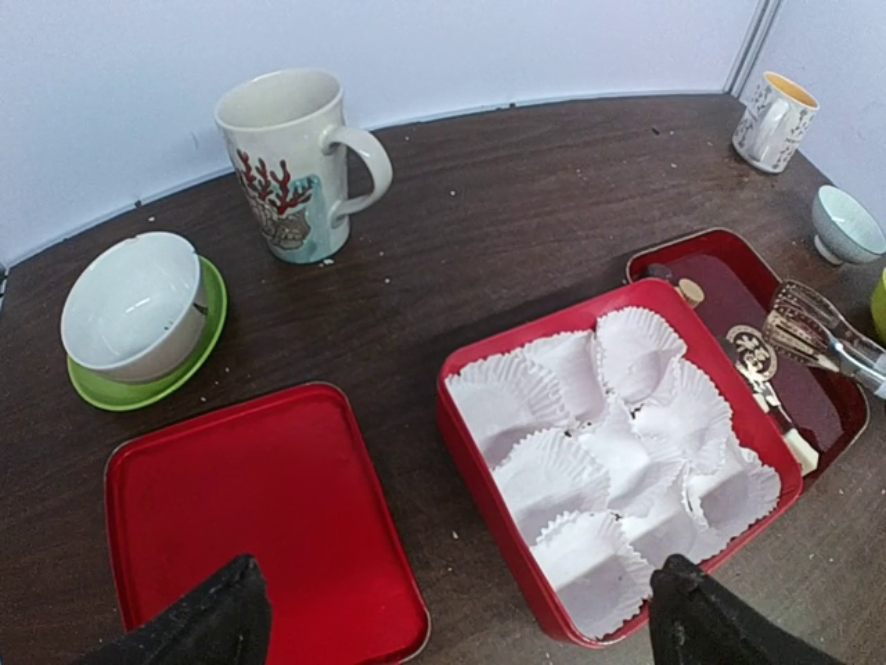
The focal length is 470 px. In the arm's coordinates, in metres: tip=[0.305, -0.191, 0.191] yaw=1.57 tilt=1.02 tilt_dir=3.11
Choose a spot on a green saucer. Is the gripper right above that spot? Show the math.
Green saucer: pixel (112, 395)
Spot straight below the gripper: (442, 611)
Offset right in the picture ≈ -0.247 m
Offset up in the picture ≈ 0.117 m
Picture right, in the arm's axes = (cos(yaw), sin(yaw)) = (cos(1.57), sin(1.57)) = (0.001, 1.000)
Picture up, in the arm's axes = (-sin(yaw), cos(yaw)) = (-1.000, 0.001)
Move = offset right × picture right + offset up × picture up = -0.247 × (0.001, 1.000) + 0.117 × (-1.000, 0.001) = (-0.117, -0.247) m
Target = tip + move = (0.305, -0.191) + (-0.117, -0.247) = (0.188, -0.438) m
Length of the move = √((-0.117)² + (-0.247)²) = 0.273 m
Lined up (within 0.02 m)? 0.273 ≥ 0.02, so no
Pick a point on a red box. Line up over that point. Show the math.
Red box: pixel (757, 435)
Spot straight below the gripper: (442, 611)
Offset right in the picture ≈ 0.209 m
Offset up in the picture ≈ 0.092 m
Picture right, in the arm's axes = (cos(yaw), sin(yaw)) = (cos(1.57), sin(1.57)) = (0.001, 1.000)
Picture up, in the arm's axes = (-sin(yaw), cos(yaw)) = (-1.000, 0.001)
Move = offset right × picture right + offset up × picture up = 0.209 × (0.001, 1.000) + 0.092 × (-1.000, 0.001) = (-0.092, 0.209) m
Target = tip + move = (0.305, -0.191) + (-0.092, 0.209) = (0.213, 0.018) m
Length of the move = √((-0.092)² + 0.209²) = 0.228 m
Lined up to begin with (within 0.02 m)? 0.228 ≥ 0.02, so no
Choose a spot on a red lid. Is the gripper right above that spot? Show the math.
Red lid: pixel (269, 478)
Spot straight below the gripper: (442, 611)
Offset right in the picture ≈ -0.113 m
Offset up in the picture ≈ 0.075 m
Picture right, in the arm's axes = (cos(yaw), sin(yaw)) = (cos(1.57), sin(1.57)) = (0.001, 1.000)
Picture up, in the arm's axes = (-sin(yaw), cos(yaw)) = (-1.000, 0.001)
Move = offset right × picture right + offset up × picture up = -0.113 × (0.001, 1.000) + 0.075 × (-1.000, 0.001) = (-0.075, -0.113) m
Target = tip + move = (0.305, -0.191) + (-0.075, -0.113) = (0.230, -0.304) m
Length of the move = √((-0.075)² + (-0.113)²) = 0.136 m
Lined up (within 0.02 m)? 0.136 ≥ 0.02, so no
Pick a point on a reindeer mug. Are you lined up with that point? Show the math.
Reindeer mug: pixel (269, 158)
Spot straight below the gripper: (442, 611)
Offset right in the picture ≈ -0.121 m
Offset up in the picture ≈ 0.244 m
Picture right, in the arm's axes = (cos(yaw), sin(yaw)) = (cos(1.57), sin(1.57)) = (0.001, 1.000)
Picture up, in the arm's axes = (-sin(yaw), cos(yaw)) = (-1.000, 0.001)
Move = offset right × picture right + offset up × picture up = -0.121 × (0.001, 1.000) + 0.244 × (-1.000, 0.001) = (-0.244, -0.121) m
Target = tip + move = (0.305, -0.191) + (-0.244, -0.121) = (0.061, -0.312) m
Length of the move = √((-0.244)² + (-0.121)²) = 0.272 m
Lined up (within 0.02 m)? 0.272 ≥ 0.02, so no
